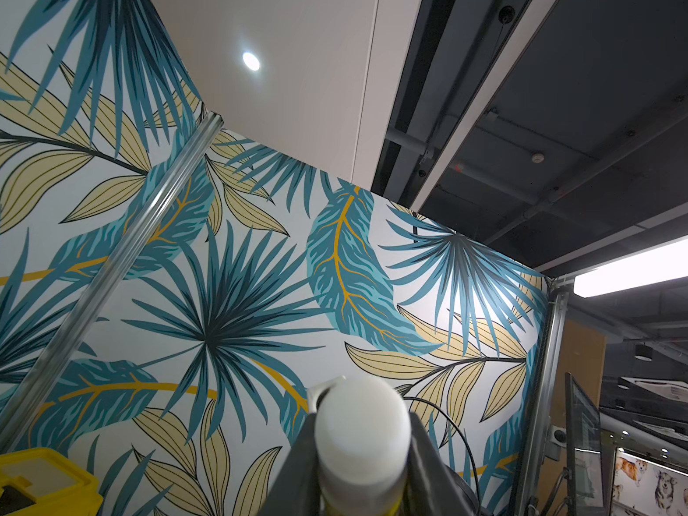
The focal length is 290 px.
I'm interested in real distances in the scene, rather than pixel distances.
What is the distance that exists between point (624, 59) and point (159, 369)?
312.6 centimetres

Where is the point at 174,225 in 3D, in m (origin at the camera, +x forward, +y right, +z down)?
(0.748, -0.414, -0.075)

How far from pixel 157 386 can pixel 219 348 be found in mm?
140

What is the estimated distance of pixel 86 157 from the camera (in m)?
0.562

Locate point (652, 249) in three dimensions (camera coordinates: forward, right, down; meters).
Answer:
(0.531, 0.594, -0.015)

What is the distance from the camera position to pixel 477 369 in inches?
27.58

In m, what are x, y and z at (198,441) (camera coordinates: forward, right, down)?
(0.626, -0.299, 0.355)

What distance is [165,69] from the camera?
64.4cm

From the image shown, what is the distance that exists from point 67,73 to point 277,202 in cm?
41.5

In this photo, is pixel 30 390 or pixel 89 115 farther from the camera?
pixel 30 390

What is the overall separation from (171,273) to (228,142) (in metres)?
0.356

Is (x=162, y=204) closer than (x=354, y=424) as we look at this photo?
No

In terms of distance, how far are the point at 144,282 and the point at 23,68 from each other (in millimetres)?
404

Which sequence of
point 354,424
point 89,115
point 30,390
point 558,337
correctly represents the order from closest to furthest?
point 354,424 < point 89,115 < point 30,390 < point 558,337

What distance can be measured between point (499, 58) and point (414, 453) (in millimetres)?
1852

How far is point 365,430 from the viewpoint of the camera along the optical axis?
0.068 m

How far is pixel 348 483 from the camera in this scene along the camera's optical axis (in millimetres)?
65

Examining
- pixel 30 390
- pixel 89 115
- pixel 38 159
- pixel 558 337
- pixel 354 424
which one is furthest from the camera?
pixel 558 337

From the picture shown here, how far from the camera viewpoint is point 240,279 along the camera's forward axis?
71.8cm

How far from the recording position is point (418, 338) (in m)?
0.707

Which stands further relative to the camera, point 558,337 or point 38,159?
point 558,337

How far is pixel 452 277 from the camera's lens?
75.4 centimetres

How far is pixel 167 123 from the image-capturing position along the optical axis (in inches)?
27.75
